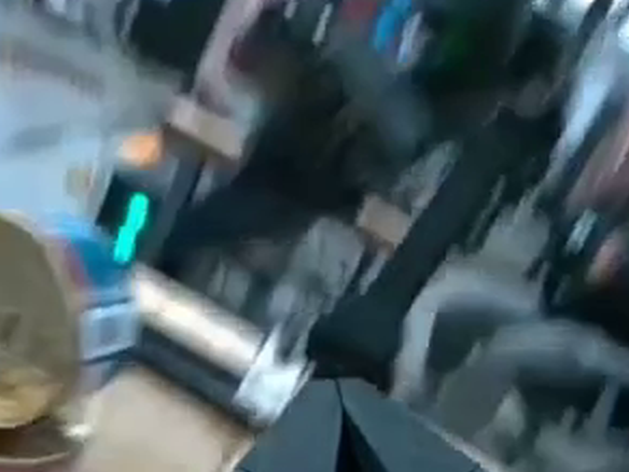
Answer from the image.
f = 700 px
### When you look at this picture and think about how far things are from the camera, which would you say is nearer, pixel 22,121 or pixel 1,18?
pixel 22,121

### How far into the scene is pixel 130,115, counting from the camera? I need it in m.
4.18

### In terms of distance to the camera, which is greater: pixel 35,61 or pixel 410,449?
pixel 35,61

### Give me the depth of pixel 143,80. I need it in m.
4.21

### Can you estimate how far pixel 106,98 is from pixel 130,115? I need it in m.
0.20

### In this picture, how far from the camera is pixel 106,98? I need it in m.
4.23

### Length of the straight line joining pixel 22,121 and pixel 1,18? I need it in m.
1.33

